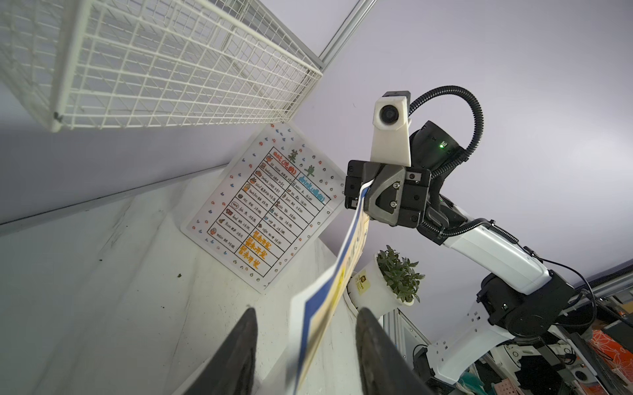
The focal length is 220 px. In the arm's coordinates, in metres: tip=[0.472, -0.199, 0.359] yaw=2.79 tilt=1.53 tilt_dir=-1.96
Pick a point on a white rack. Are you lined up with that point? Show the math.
White rack: pixel (62, 66)
Where the gripper would land if lowered vertically: (311, 319)
Error right in the image ≈ -0.131 m
Error up in the image ≈ 0.041 m
Image right, in the arm's axes = (cos(yaw), sin(yaw)) = (cos(2.79), sin(2.79)) = (-0.939, 0.344)
Image up, in the arm's axes = (-sin(yaw), cos(yaw)) = (-0.344, -0.939)
Move = error right × image right + error up × image up = -0.131 × (-0.939, 0.344) + 0.041 × (-0.344, -0.939) = (0.109, -0.084) m
Goal = tip + move = (0.472, -0.199) + (0.109, -0.084) = (0.581, -0.283) m
Length of the move = √(0.109² + (-0.084)²) = 0.138 m
Lined up (within 0.02 m)? 0.138 ≥ 0.02, so no
